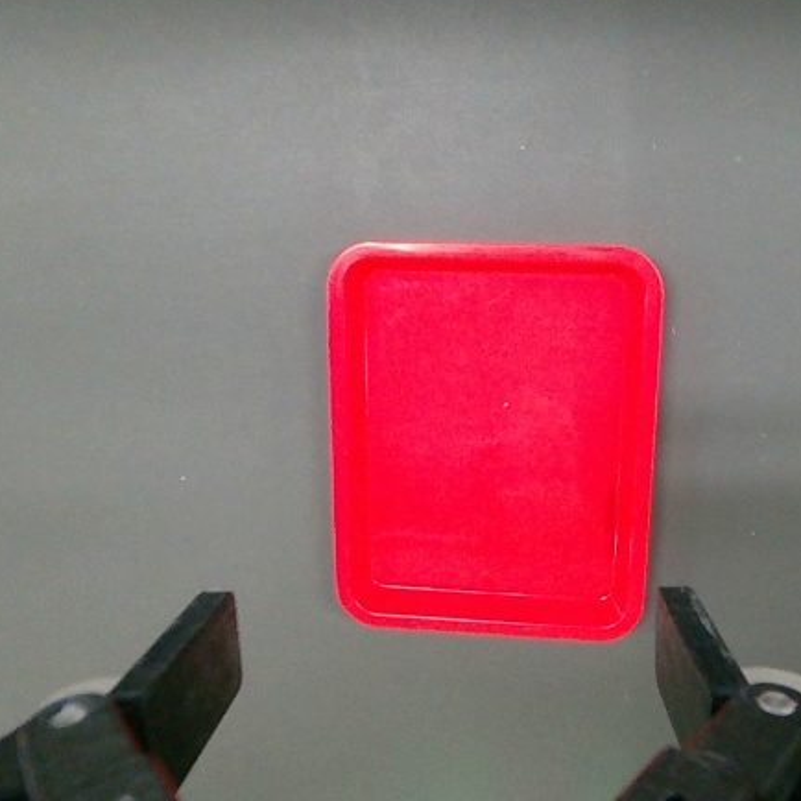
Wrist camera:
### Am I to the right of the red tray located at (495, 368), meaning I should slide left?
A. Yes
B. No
B

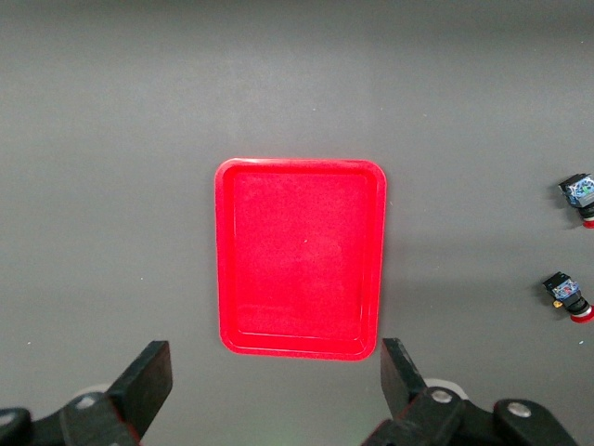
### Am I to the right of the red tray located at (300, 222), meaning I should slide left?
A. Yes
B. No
B

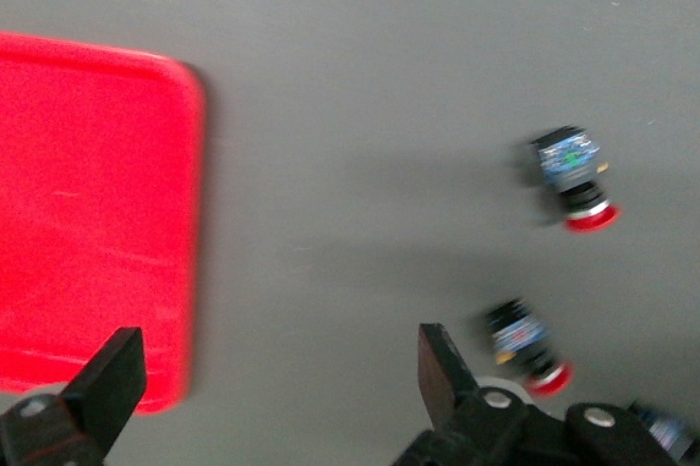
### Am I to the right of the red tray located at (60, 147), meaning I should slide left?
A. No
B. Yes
B

